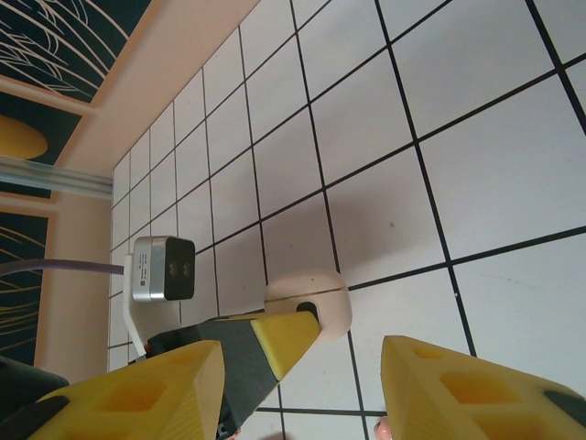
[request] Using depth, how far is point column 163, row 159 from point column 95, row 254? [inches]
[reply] about 13.7 inches
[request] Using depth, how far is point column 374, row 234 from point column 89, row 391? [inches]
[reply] about 10.4 inches
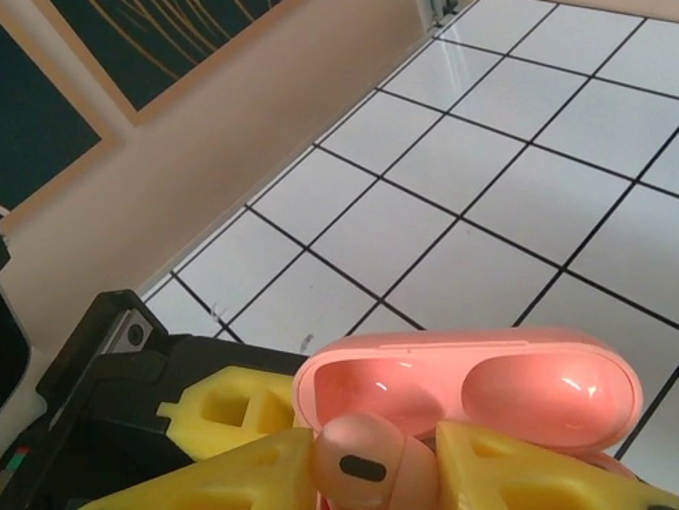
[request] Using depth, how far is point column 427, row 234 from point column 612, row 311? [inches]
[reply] about 6.3 inches
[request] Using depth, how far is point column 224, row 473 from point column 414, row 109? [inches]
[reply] about 21.1 inches
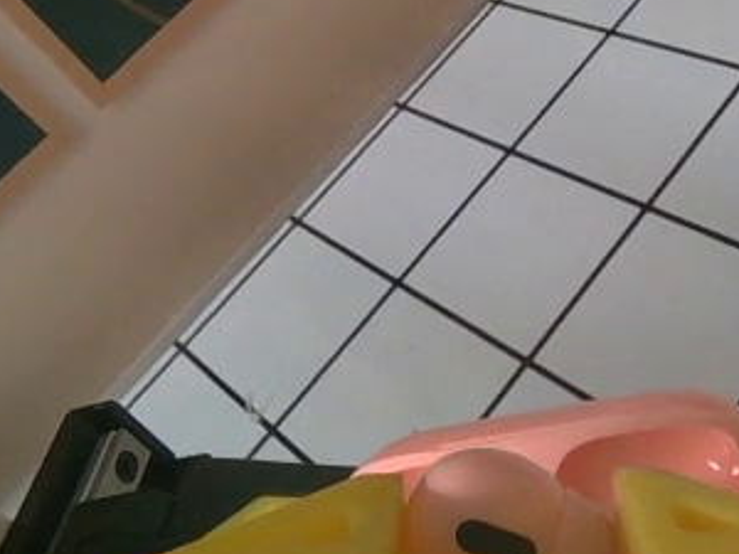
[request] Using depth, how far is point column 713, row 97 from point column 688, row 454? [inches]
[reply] about 16.7 inches
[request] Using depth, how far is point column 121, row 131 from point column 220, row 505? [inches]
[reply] about 18.8 inches
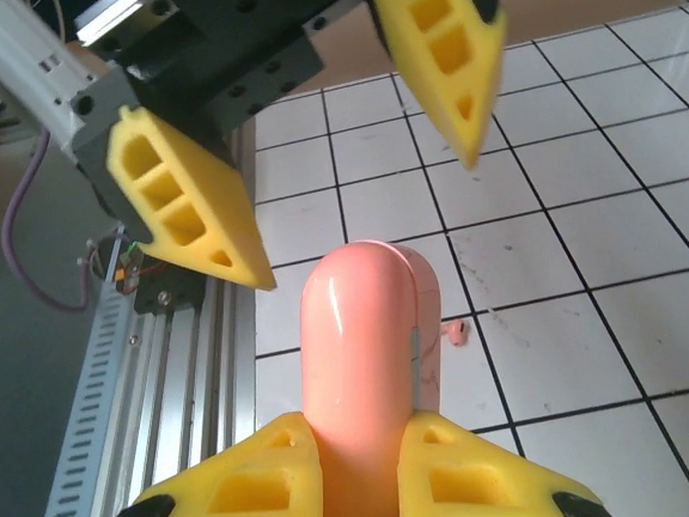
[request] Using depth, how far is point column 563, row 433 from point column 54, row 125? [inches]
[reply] about 18.2 inches
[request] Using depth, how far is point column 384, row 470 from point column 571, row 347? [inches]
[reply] about 14.1 inches
